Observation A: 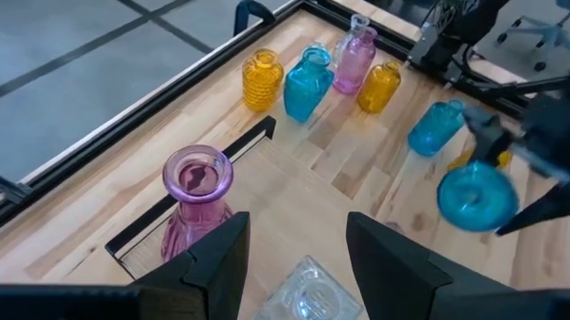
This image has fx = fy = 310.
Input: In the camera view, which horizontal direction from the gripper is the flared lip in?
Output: left
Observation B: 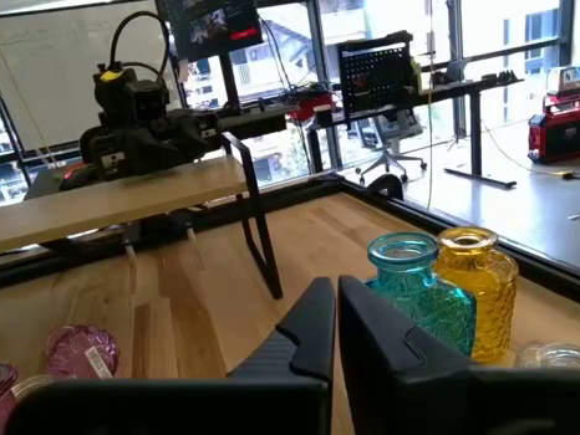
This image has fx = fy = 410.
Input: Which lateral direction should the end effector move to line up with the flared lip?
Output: right
